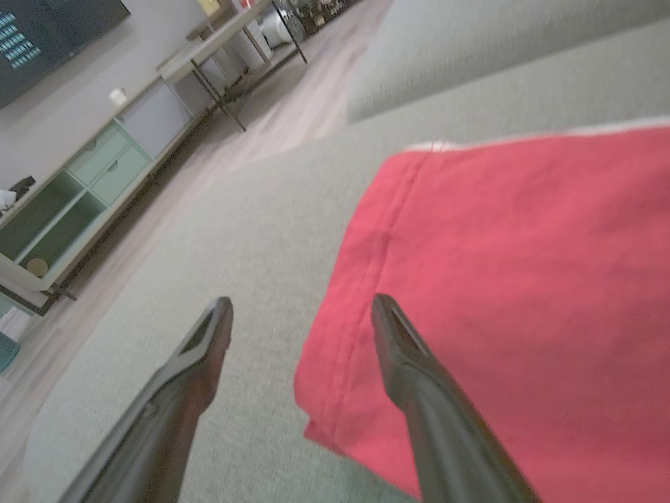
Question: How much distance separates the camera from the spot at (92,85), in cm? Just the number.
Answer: 213.3

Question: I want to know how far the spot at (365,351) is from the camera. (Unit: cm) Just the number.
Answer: 11.3

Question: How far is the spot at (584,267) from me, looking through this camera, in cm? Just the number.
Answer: 9.8

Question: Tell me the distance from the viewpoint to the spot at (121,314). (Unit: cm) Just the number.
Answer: 38.4

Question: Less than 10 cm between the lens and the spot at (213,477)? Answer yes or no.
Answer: no

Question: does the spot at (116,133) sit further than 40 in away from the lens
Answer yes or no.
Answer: yes

